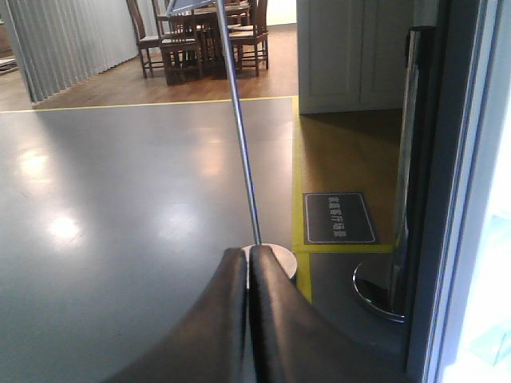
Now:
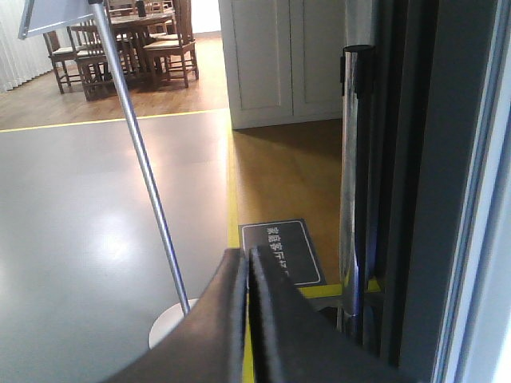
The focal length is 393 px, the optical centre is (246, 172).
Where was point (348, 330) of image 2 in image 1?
[396, 275]
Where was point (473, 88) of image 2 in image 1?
[473, 31]
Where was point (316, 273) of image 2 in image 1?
[371, 235]
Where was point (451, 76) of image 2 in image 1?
[461, 25]
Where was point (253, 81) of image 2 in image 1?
[323, 69]
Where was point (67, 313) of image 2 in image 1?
[159, 247]
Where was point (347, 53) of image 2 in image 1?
[412, 32]
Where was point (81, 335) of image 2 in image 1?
[171, 262]
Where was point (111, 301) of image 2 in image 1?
[194, 241]
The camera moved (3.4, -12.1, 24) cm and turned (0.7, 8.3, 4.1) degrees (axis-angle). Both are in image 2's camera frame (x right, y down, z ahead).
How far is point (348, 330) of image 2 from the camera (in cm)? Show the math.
Same point in image 1: (396, 275)
Lens distortion: small
With the camera's turn undone = (396, 275) rotated by (-0.7, -8.3, -4.1) degrees = (341, 267)
Parallax in y = 267 - 330 = -63 px
Pixels from centre = 267 - 172 = 95 px
Depth = (focal length · move down - pixels from centre · move ahead) / parallax = (393 · (-12.1) - 95 · 24) / (-63) = (-4755.3 - 2280) / (-63) = -7035.3 / (-63) = 111.7 cm
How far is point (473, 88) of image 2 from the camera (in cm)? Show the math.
Same point in image 1: (473, 31)
Lens distortion: small
With the camera's turn undone = (473, 31) rotated by (-0.7, -8.3, -4.1) degrees = (392, 33)
Parallax in x = 392 - 473 = -81 px
Pixels from centre = 392 - 246 = 146 px
Depth = (focal length · move right - pixels from centre · move ahead) / parallax = (393 · 3.4 - 146 · 24) / (-81) = (1336.2 - 3504) / (-81) = -2167.8 / (-81) = 26.8 cm
